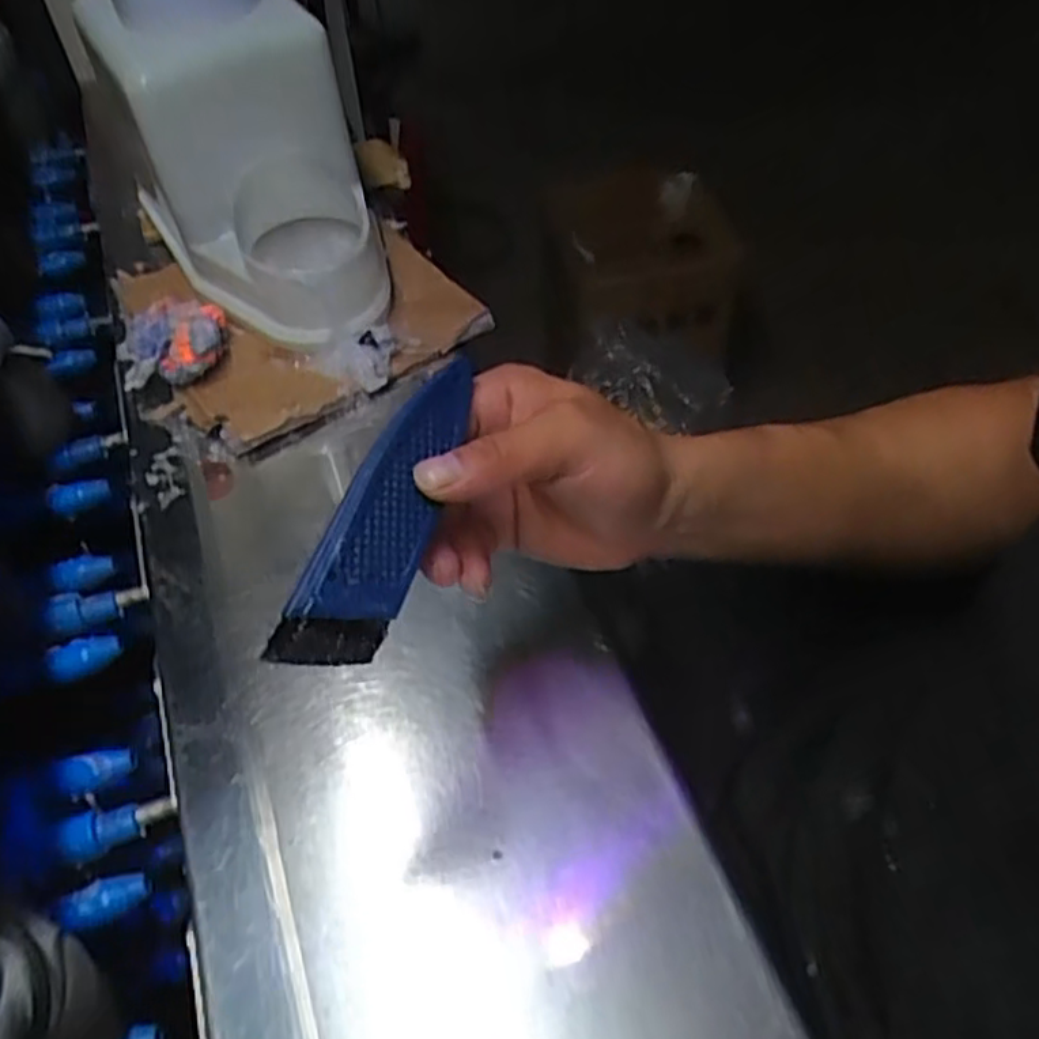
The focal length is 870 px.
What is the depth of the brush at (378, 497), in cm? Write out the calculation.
Edges: (466, 358), (305, 666)
Real size across the view ≈ 12.7 cm
Apparent size = √((466 - 305)² + (666 - 358)²) = 348 px
Distance from the camera = focal length · real size / apparent size = 870 · 12.7 / 348 = 31.8 cm
